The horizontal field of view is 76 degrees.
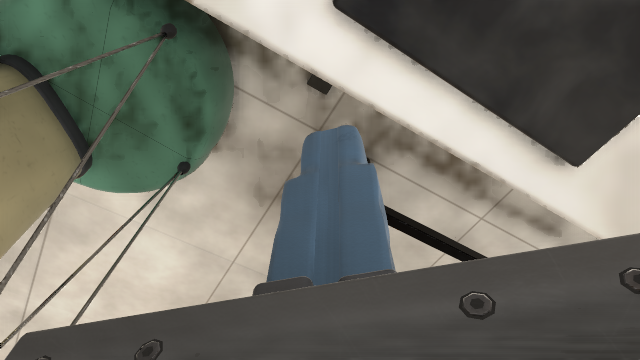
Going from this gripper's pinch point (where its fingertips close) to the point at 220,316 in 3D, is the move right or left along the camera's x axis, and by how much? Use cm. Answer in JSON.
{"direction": "left", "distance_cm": 2.2}

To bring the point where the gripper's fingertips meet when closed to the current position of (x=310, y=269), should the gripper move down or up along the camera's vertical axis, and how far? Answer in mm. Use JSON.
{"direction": "down", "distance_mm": 30}

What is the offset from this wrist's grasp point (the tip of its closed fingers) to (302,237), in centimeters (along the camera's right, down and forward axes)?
(-1.0, 2.4, -5.4)

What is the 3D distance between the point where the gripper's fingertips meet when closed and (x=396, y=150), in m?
1.05

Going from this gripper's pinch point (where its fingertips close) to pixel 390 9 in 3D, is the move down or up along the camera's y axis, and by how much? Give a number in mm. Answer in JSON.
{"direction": "up", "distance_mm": 74}

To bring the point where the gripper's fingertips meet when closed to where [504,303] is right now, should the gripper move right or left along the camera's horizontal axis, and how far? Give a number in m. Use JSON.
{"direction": "right", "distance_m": 0.019}

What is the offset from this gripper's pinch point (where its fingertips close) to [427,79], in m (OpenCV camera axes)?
(0.054, -0.046, 0.079)

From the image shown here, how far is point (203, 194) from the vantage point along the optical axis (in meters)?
1.29

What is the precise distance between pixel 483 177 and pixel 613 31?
107.6cm

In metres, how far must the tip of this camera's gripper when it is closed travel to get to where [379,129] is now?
1.02

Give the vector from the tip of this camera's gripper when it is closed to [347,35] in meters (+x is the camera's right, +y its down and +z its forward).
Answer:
(0.009, -0.066, 0.067)

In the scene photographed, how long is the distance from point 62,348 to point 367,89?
197 mm

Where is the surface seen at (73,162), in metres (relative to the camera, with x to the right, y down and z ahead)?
(-0.539, -0.038, 0.902)

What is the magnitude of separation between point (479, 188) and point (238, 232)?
779 mm

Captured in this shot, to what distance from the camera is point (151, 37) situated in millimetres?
746

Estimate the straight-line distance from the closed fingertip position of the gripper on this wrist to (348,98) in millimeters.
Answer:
971

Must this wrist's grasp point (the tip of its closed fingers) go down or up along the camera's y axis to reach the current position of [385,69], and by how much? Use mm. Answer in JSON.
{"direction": "up", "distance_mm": 51}

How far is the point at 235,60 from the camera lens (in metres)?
1.05

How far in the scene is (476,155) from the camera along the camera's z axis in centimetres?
25.7

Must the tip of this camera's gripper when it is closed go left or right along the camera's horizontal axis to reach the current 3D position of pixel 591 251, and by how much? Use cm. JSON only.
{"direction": "right", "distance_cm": 3.3}
